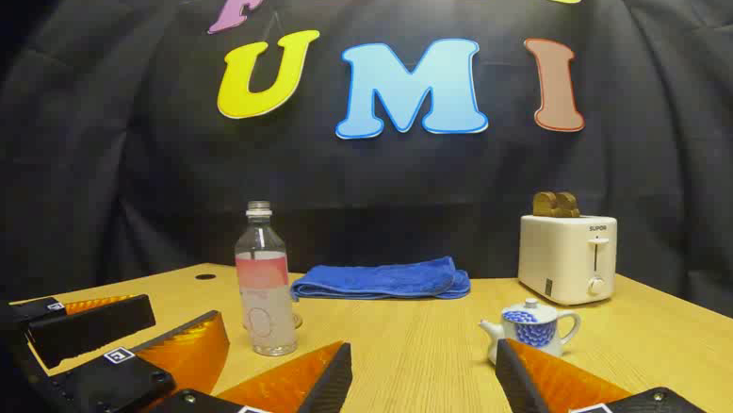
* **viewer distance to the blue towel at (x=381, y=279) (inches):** 22.8
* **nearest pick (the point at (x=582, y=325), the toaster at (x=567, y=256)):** point at (x=582, y=325)
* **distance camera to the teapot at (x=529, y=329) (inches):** 9.0
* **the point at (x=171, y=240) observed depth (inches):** 28.9
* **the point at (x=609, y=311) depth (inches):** 13.0
